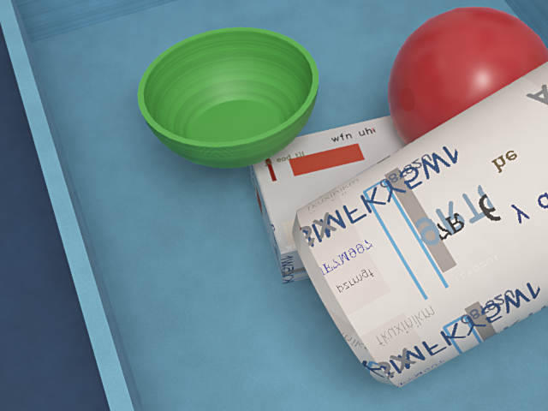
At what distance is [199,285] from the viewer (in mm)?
430

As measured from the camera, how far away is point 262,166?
435 millimetres

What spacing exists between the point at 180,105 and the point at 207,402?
15.4cm

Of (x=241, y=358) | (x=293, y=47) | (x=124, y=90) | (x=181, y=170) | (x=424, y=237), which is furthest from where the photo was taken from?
(x=124, y=90)

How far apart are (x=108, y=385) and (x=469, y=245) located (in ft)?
0.473

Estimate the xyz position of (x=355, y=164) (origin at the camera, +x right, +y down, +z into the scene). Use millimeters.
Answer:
(41, -20, 433)

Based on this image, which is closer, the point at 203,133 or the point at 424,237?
the point at 424,237

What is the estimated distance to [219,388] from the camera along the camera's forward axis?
0.398 m

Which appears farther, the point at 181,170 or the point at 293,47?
the point at 181,170

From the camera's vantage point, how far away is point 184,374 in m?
0.403

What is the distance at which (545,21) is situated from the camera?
1.646ft

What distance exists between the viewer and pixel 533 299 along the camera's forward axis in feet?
1.091

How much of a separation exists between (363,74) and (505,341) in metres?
0.184

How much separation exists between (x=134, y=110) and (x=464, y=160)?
234mm

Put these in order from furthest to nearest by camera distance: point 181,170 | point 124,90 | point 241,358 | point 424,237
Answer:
point 124,90 → point 181,170 → point 241,358 → point 424,237

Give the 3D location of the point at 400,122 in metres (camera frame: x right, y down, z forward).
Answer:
(0.061, -0.040, 0.419)

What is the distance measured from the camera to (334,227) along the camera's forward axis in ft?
1.106

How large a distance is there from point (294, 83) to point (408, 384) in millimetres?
161

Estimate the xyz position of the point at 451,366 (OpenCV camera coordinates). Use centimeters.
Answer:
(8.2, 7.4, 39.8)

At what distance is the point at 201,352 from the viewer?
1.341ft

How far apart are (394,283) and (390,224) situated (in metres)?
0.022

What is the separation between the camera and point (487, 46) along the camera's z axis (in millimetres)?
387
